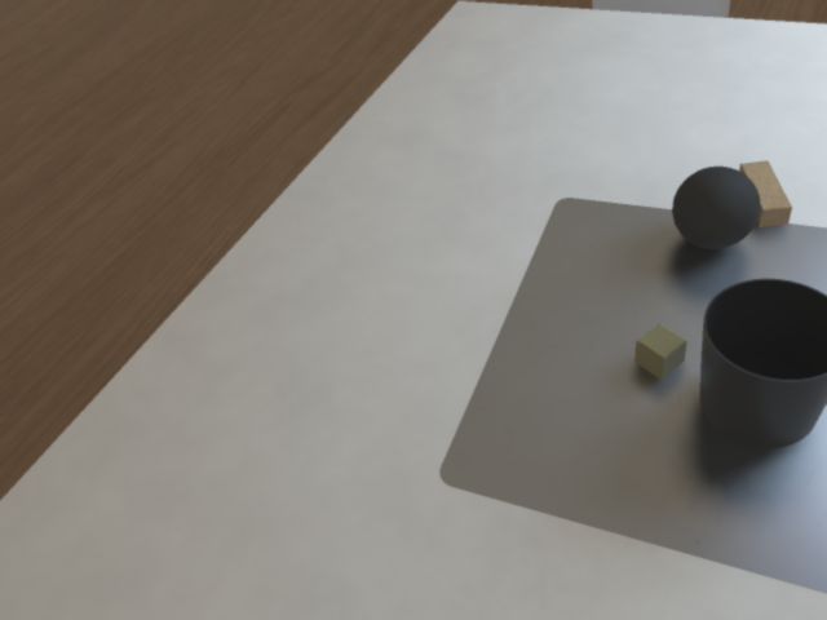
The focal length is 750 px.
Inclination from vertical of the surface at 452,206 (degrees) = 90
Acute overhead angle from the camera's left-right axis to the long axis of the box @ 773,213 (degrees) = 89
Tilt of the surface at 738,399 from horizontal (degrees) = 86
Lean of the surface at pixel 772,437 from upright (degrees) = 5
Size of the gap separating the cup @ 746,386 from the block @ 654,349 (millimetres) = 18
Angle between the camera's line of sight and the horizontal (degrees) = 45
